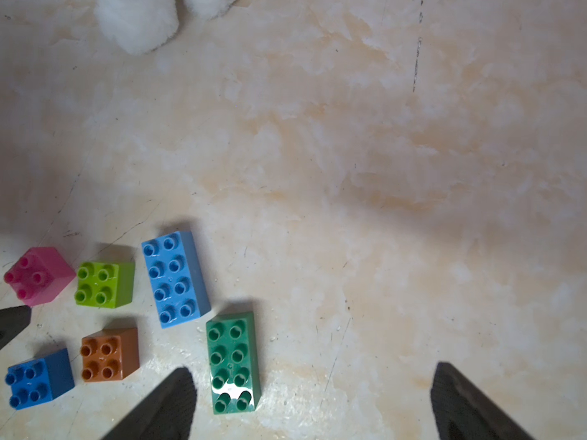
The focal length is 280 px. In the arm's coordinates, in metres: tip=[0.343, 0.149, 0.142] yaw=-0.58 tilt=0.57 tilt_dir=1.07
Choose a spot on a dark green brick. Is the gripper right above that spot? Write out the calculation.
Dark green brick: at (234, 362)
Going straight down, the gripper lands at: (317, 314)
Error right in the image ≈ -0.061 m
Error up in the image ≈ -0.029 m
Image right, in the arm's axes = (cos(yaw), sin(yaw)) = (cos(-0.58), sin(-0.58)) = (0.836, -0.548)
Image up, in the arm's axes = (-sin(yaw), cos(yaw)) = (0.548, 0.836)
Move = error right × image right + error up × image up = -0.061 × (0.836, -0.548) + (-0.029) × (0.548, 0.836) = (-0.067, 0.009) m
Goal = tip + move = (0.343, 0.149) + (-0.067, 0.009) = (0.276, 0.158) m
Length of the move = √((-0.067)² + 0.009²) = 0.068 m
Lined up (within 0.02 m)? 0.068 ≥ 0.02, so no
